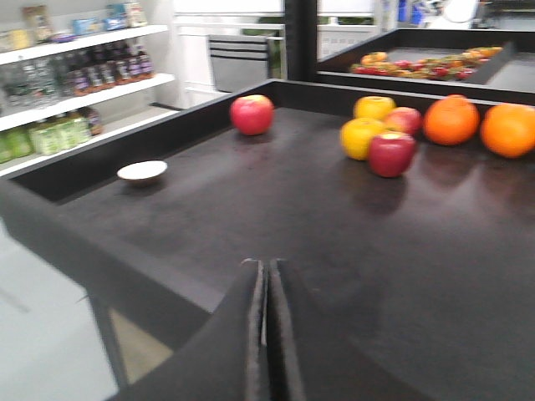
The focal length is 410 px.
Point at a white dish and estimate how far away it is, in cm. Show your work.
Location: (141, 172)
Endpoints: (117, 172), (163, 172)
Apparent span = 163 - 117 = 46 px
Physical span ~ 8.5 cm
Depth = focal length * physical span / apparent span = 410 * 8.5 / 46 = 75.8 cm
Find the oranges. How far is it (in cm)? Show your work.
Location: (452, 119)
Endpoints: (451, 95), (451, 144)
Apparent span = 144 - 95 = 49 px
Physical span ~ 9.6 cm
Depth = focal length * physical span / apparent span = 410 * 9.6 / 49 = 80.3 cm
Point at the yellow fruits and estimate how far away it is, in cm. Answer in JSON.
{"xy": [360, 138], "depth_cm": 72.6}
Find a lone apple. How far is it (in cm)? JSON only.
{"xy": [252, 114], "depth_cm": 92.8}
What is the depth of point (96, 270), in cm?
50.5
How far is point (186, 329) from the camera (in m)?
0.420
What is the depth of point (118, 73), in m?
2.662
